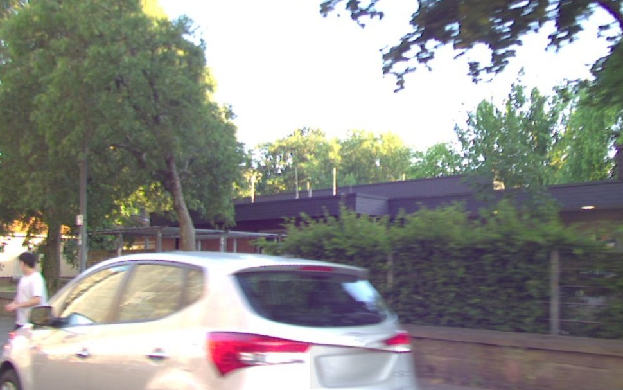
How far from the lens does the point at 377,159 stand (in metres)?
69.4

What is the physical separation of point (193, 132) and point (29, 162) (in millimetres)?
3637

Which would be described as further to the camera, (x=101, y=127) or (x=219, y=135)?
(x=219, y=135)

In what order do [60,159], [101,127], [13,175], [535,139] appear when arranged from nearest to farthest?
[101,127] → [60,159] → [13,175] → [535,139]

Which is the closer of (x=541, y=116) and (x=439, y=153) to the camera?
(x=541, y=116)

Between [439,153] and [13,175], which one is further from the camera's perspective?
[439,153]

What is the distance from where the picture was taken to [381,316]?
4087 mm

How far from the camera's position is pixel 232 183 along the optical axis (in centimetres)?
1553

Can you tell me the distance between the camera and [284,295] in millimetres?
3676

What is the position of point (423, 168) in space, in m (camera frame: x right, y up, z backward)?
(11.32, 2.57, -63.93)

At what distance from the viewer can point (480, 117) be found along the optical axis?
5110 cm

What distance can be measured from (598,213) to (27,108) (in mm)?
15998

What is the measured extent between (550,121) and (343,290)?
47491 mm

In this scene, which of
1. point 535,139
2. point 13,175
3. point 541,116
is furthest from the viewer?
point 535,139

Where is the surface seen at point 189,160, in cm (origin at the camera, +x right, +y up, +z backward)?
(-319, 86, -1736)

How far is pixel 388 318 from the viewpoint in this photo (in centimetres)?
416

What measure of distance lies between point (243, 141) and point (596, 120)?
3022 cm

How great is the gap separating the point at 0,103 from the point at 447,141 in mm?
50670

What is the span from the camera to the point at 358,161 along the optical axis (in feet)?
233

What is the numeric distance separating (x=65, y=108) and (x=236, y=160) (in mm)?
4282

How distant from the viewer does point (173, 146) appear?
13152 millimetres

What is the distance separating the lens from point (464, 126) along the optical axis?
169 feet

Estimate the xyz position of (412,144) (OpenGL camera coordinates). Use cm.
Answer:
(1129, 535, -7076)
